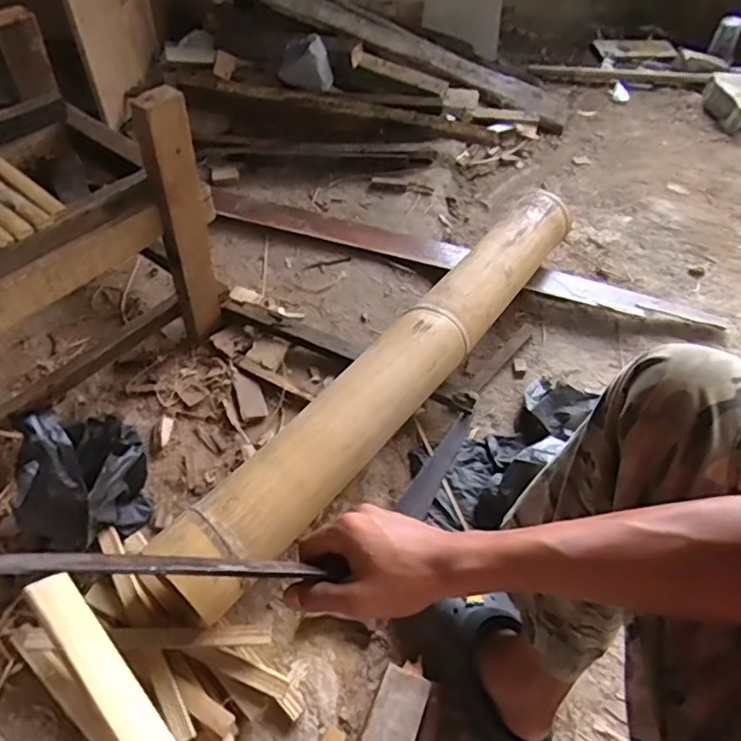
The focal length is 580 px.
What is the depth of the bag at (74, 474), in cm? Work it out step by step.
Edge pixels: (12, 506), (154, 507)
Real size ≈ 17.2 cm
Apparent size = √((154 − 12)² + (507 − 506)²) = 142 px
Distance = focal length × real size ÷ apparent size = 580 × 17.2 ÷ 142 = 70.3 cm
